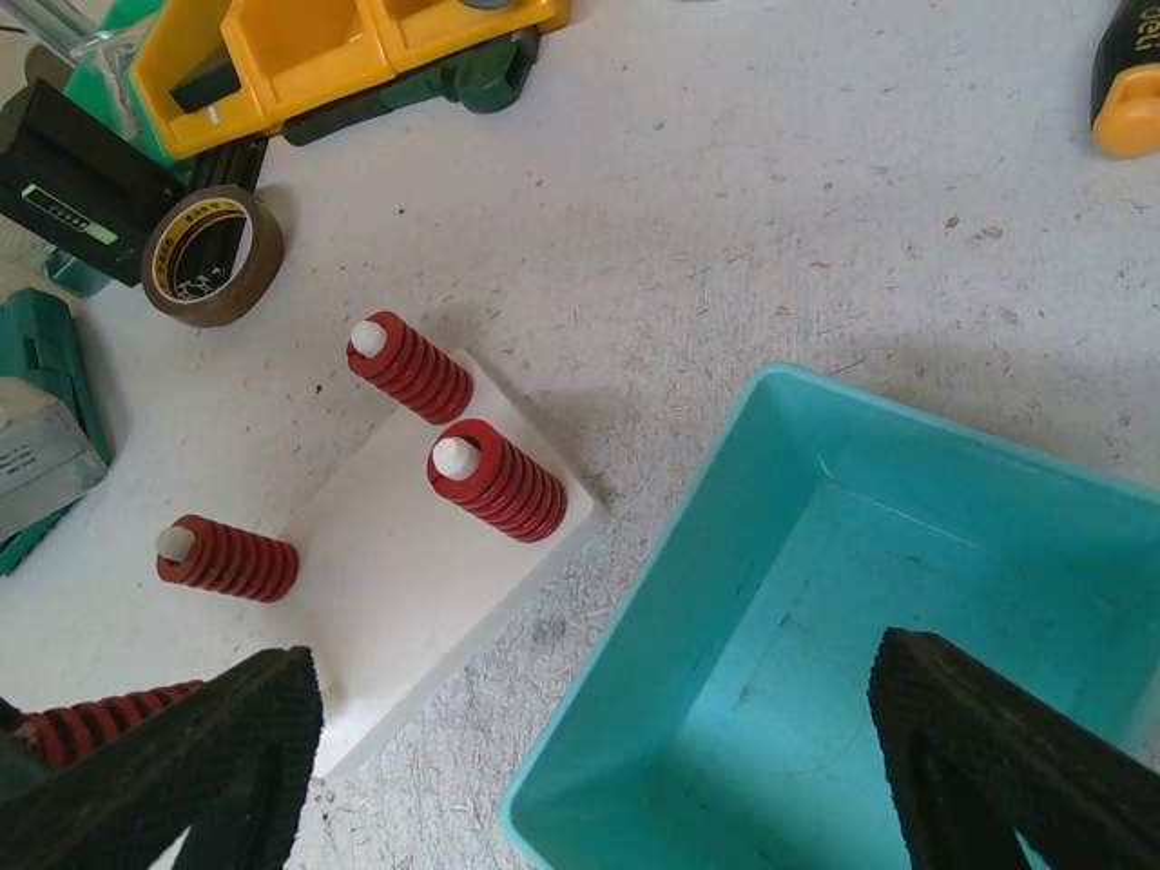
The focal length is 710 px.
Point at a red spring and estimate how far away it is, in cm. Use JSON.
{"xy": [408, 370], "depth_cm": 29.2}
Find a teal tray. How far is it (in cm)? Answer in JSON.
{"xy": [711, 742], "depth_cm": 22.8}
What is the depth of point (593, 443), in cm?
29.9
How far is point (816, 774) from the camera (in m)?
0.210
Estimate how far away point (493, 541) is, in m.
0.285
